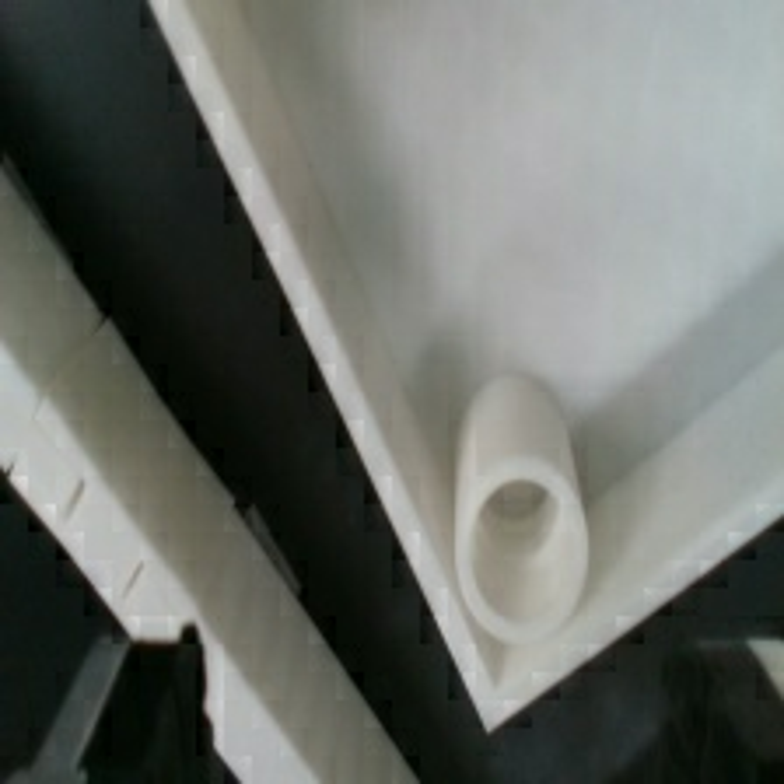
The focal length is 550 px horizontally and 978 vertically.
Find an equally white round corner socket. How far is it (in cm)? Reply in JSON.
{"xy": [519, 540], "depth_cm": 16.1}
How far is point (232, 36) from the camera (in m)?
0.129
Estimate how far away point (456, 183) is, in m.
0.144
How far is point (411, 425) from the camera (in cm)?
15.7
